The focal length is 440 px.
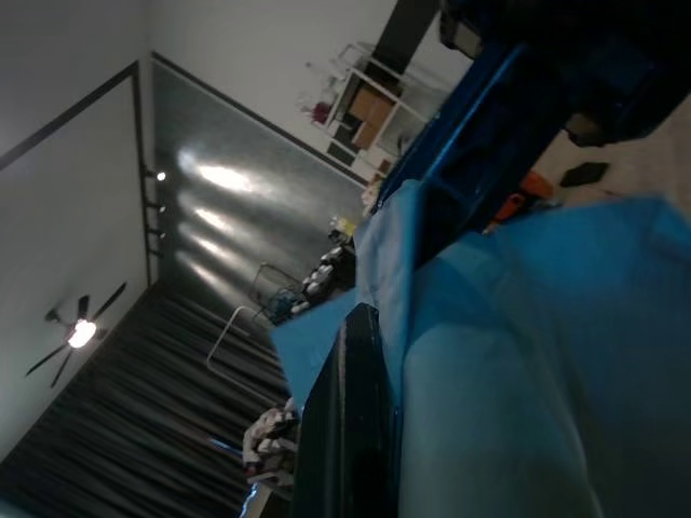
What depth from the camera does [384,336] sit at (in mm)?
80

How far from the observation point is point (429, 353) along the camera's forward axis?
0.232 feet

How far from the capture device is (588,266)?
97 millimetres

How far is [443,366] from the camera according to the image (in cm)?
6.8

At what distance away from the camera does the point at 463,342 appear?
7.0 cm

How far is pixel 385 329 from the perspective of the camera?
0.266ft

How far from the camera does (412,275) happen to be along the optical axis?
0.288 ft

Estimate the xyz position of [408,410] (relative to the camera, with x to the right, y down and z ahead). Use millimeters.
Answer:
(9, 23, 67)

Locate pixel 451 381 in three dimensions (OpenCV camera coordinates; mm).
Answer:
(15, 19, 66)

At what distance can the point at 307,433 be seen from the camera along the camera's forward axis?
0.069 m

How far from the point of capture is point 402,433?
6.6 cm

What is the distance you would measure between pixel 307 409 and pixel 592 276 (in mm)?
67

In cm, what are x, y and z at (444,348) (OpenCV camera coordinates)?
(1.5, 1.4, 7.0)
